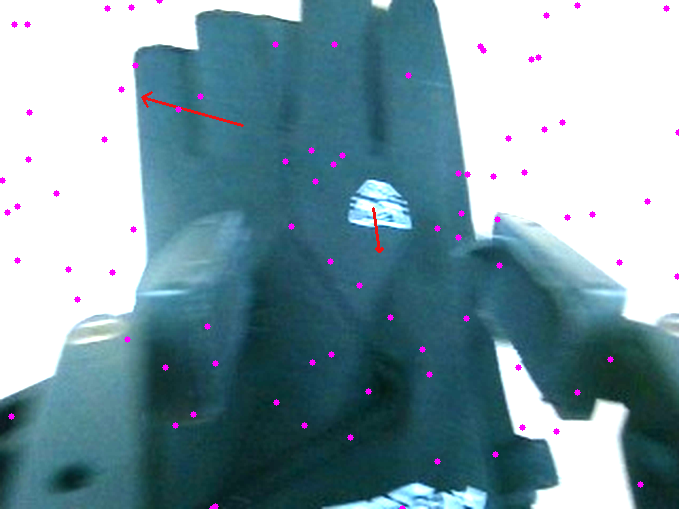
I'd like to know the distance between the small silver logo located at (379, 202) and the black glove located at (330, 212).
0.016m
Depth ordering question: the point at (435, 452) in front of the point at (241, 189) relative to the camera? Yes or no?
yes
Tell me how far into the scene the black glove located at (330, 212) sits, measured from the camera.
0.140m
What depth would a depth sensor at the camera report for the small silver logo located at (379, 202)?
0.144m
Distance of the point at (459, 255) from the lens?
0.139m
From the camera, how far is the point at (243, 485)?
0.103m
